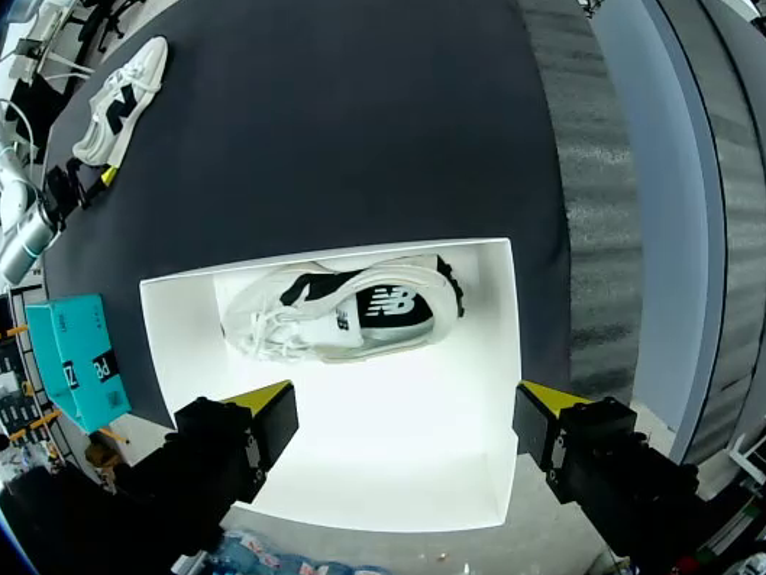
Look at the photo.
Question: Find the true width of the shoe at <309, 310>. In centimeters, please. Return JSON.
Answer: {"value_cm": 8.8}

